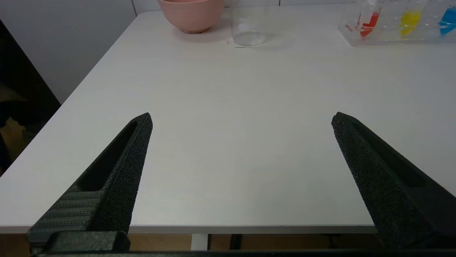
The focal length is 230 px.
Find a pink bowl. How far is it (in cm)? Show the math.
Pixel: (192, 14)
Opposite edges: (165, 16), (220, 16)
Span in the image = 220 − 165 = 55 px
Physical span ≈ 11.7 cm
Depth = focal length × physical span ÷ span in the image = 230 × 11.7 ÷ 55 = 48.9 cm
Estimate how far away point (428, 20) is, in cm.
40.8
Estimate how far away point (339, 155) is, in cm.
26.0
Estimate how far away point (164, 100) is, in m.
0.347
